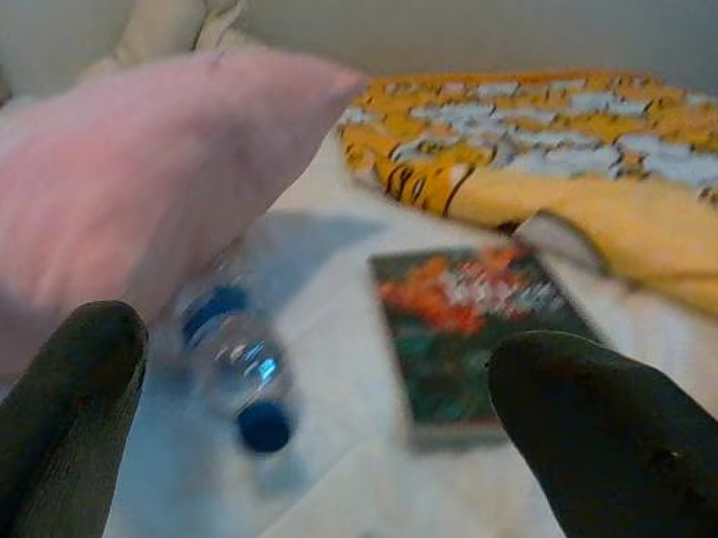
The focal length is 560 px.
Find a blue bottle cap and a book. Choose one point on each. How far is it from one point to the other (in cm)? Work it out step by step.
Blue bottle cap: at (226, 298), depth ≈ 34.5 cm
Book: at (452, 302), depth ≈ 40.3 cm
Difference across the image ≈ 15.8 cm
Depth difference = 40.3 - 34.5 = 5.8 cm
Distance = sqrt(difference across the image^2 + depth difference^2) = sqrt(15.8^2 + 5.8^2) = 16.8 cm
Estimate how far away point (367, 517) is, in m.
0.289
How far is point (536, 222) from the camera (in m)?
0.487
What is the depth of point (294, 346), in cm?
38.4
